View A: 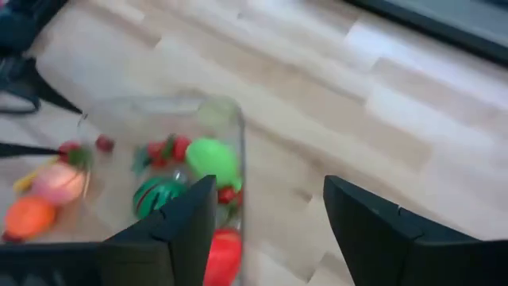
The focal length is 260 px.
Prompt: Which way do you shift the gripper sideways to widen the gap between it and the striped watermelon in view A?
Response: Right

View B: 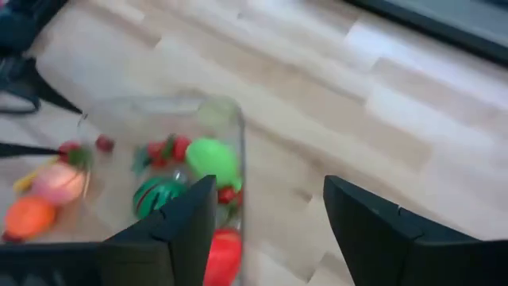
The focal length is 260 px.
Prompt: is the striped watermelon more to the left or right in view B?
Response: Left

